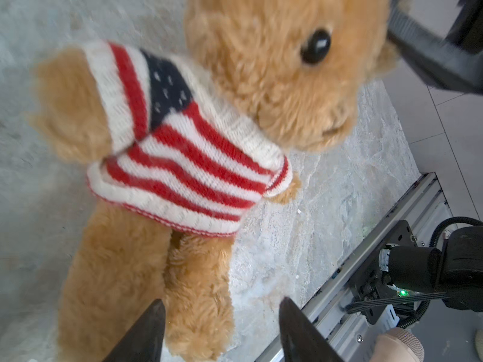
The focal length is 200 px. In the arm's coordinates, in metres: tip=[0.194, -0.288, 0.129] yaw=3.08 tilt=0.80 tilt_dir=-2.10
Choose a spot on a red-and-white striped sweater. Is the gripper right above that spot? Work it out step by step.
Red-and-white striped sweater: pixel (194, 163)
Going straight down, the gripper lands at: (196, 294)
Offset right in the picture: about -0.012 m
Offset up in the picture: about 0.068 m
Picture right, in the arm's axes = (cos(yaw), sin(yaw)) = (cos(3.08), sin(3.08)) = (-0.998, 0.062)
Picture up, in the arm's axes = (-sin(yaw), cos(yaw)) = (-0.062, -0.998)
Move = offset right * picture right + offset up * picture up = -0.012 * (-0.998, 0.062) + 0.068 * (-0.062, -0.998) = (0.008, -0.069) m
New position = tip + move = (0.194, -0.288) + (0.008, -0.069) = (0.202, -0.357) m
Length of the move = sqrt(0.008^2 + (-0.069)^2) = 0.069 m
Lined up (within 0.02 m)? 0.069 >= 0.02, so no
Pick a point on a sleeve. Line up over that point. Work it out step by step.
Sleeve: pixel (280, 181)
Going straight down, the gripper lands at: (196, 294)
Offset right in the picture: about 0.062 m
Offset up in the picture: about 0.071 m
Picture right, in the arm's axes = (cos(yaw), sin(yaw)) = (cos(3.08), sin(3.08)) = (-0.998, 0.062)
Picture up, in the arm's axes = (-sin(yaw), cos(yaw)) = (-0.062, -0.998)
Move = offset right * picture right + offset up * picture up = 0.062 * (-0.998, 0.062) + 0.071 * (-0.062, -0.998) = (-0.066, -0.067) m
New position = tip + move = (0.194, -0.288) + (-0.066, -0.067) = (0.128, -0.355) m
Length of the move = sqrt((-0.066)^2 + (-0.067)^2) = 0.094 m
Already lined up (within 0.02 m)? 0.094 >= 0.02, so no
